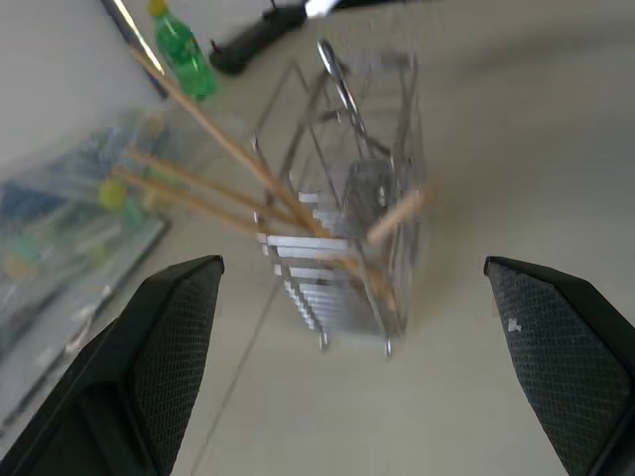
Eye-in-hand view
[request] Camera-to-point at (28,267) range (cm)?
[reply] 44.6
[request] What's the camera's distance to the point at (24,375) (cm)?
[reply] 40.7
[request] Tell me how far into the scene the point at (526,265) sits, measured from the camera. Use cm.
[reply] 8.7
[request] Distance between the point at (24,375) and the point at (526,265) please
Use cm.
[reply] 49.8
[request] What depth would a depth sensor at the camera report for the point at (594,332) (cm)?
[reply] 6.5
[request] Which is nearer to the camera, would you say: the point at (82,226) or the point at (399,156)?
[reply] point at (399,156)
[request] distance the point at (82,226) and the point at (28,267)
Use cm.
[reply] 7.3
